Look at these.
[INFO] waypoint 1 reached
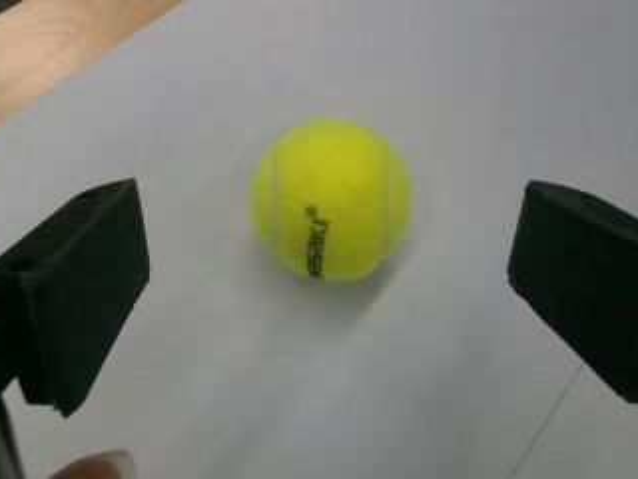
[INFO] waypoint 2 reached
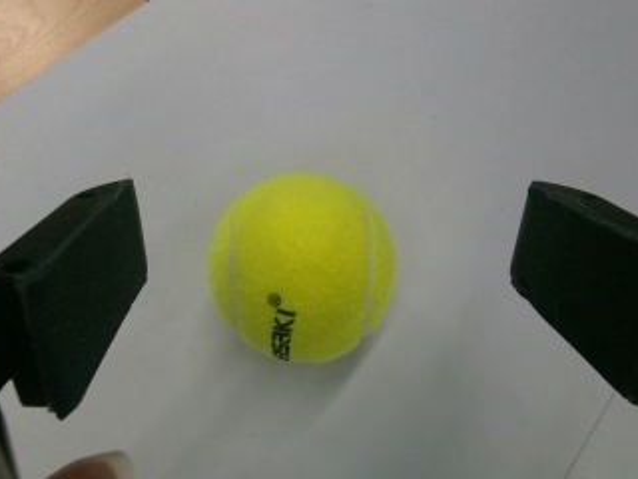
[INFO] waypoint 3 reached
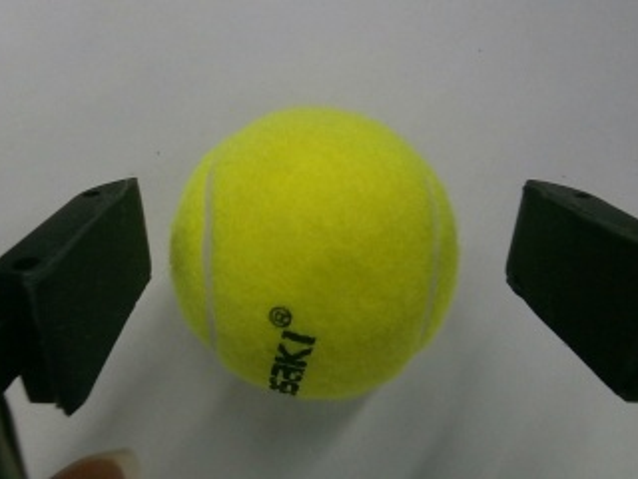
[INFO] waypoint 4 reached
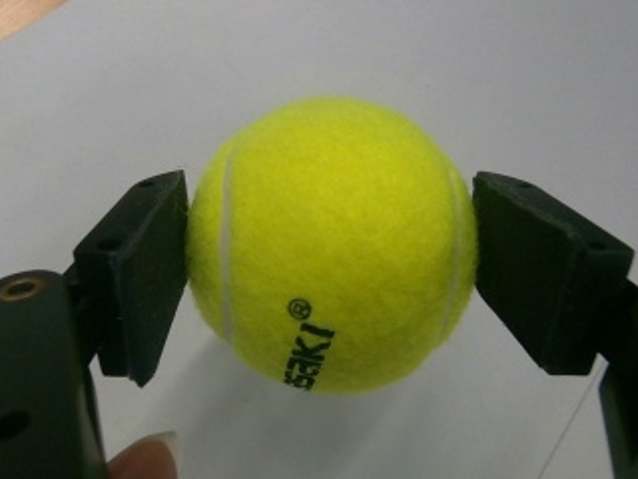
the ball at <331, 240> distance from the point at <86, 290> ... 0.045m
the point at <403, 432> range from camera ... 0.162m
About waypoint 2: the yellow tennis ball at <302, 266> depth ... 0.125m
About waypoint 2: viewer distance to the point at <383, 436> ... 0.169m
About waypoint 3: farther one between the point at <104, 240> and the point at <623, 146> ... the point at <623, 146>
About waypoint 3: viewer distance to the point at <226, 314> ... 0.077m
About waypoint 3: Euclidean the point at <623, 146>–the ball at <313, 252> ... 0.160m
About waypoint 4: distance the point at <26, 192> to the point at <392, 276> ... 0.163m
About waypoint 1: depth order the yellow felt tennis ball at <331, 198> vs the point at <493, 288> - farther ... the point at <493, 288>
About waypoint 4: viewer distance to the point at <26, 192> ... 0.172m
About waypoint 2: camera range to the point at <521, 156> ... 0.224m
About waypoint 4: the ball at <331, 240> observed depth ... 0.083m
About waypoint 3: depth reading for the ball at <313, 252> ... 0.072m
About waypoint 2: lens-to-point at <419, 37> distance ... 0.246m
